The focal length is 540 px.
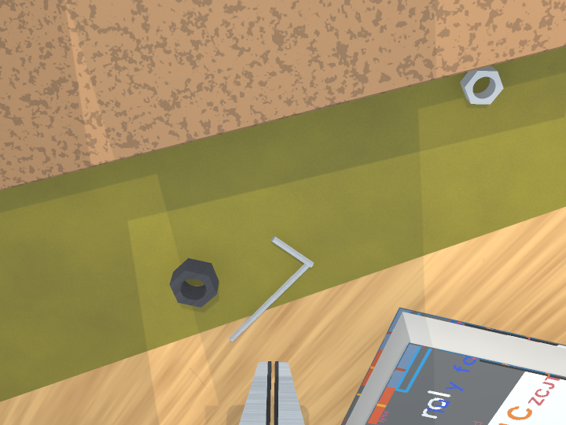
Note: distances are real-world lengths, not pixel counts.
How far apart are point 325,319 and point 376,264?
0.137 ft

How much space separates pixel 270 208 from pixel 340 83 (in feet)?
0.28

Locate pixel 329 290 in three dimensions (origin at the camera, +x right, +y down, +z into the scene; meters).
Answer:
(0.023, 0.038, 0.265)

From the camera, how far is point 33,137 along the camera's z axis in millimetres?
179

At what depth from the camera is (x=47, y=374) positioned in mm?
295

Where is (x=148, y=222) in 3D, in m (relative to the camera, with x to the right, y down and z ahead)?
(-0.061, 0.004, 0.246)

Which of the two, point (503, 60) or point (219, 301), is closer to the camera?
point (503, 60)

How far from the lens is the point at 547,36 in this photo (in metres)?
0.16

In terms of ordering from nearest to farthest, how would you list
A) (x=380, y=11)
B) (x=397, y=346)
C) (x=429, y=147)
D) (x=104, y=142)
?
(x=380, y=11)
(x=104, y=142)
(x=429, y=147)
(x=397, y=346)

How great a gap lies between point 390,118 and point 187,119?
3.42 inches

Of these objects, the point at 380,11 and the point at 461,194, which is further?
the point at 461,194

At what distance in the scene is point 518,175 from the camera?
23.2 centimetres

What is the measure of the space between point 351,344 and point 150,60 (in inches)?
7.10

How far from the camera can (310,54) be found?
16.4cm

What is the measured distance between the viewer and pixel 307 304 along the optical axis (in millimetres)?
269

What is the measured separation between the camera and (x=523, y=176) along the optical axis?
23.3 centimetres

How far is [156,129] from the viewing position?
0.18m
